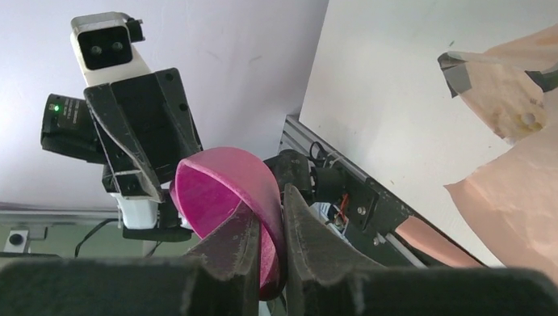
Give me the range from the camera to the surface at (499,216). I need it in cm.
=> About 18.9cm.
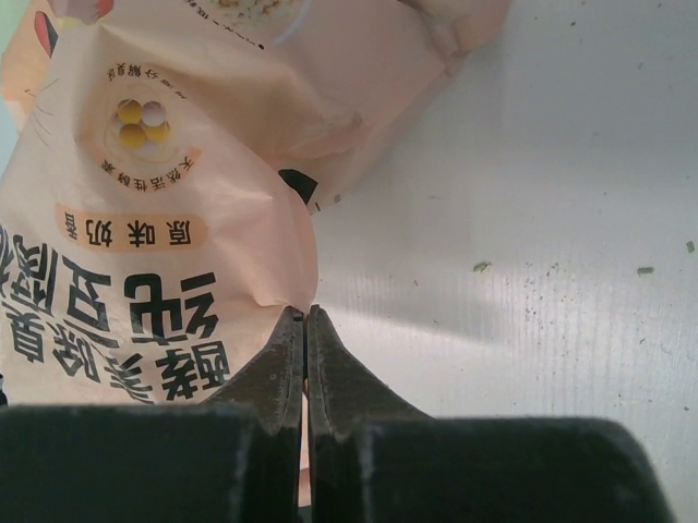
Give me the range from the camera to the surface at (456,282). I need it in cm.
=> About 22.2cm.
